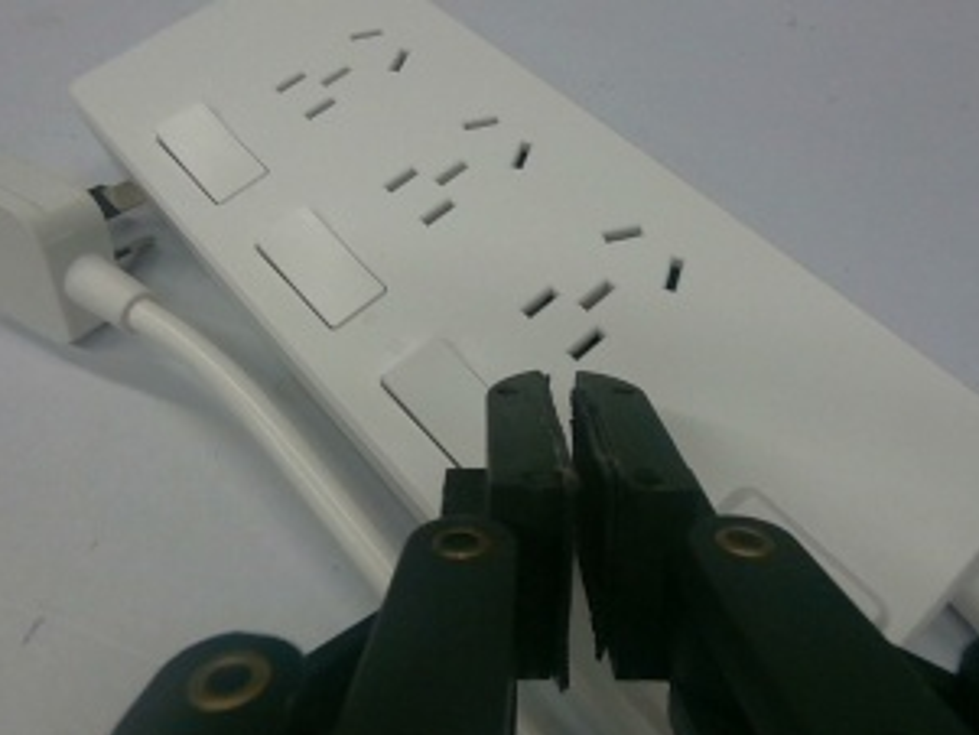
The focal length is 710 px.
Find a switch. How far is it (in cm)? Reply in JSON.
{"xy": [437, 391], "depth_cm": 12.9}
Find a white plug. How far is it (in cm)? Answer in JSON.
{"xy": [11, 245], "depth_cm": 14.8}
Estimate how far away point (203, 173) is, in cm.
15.8
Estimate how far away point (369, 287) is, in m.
0.141
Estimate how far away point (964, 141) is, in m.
0.181
